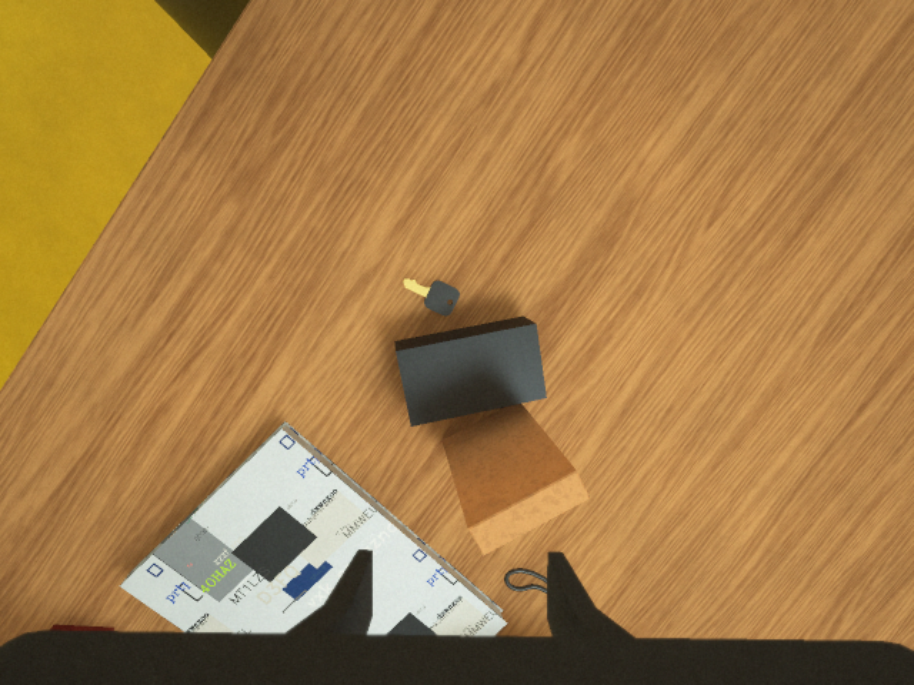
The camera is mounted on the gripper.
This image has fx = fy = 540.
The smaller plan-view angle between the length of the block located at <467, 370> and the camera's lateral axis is 10 deg.
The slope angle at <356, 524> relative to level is 0 deg.
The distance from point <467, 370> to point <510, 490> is 9.1 centimeters.
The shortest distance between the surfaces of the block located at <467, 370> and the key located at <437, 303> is 1.1 centimeters.
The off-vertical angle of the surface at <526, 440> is 0 deg.
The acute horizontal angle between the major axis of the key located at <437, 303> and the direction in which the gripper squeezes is 26 deg.
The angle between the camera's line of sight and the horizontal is 76 deg.
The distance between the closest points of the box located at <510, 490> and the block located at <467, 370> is 0.9 centimeters.
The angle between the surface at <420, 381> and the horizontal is 0 deg.
